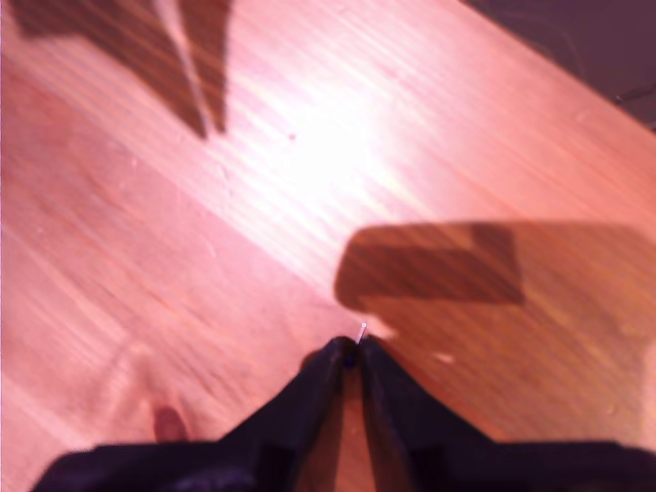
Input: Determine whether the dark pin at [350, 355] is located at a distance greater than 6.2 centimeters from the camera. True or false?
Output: true
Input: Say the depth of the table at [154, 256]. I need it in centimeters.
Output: 13.8 centimeters
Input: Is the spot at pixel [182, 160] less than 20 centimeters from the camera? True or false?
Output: true
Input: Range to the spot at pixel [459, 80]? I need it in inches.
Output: 4.8 inches
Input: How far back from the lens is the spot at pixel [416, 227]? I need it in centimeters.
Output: 12.6 centimeters
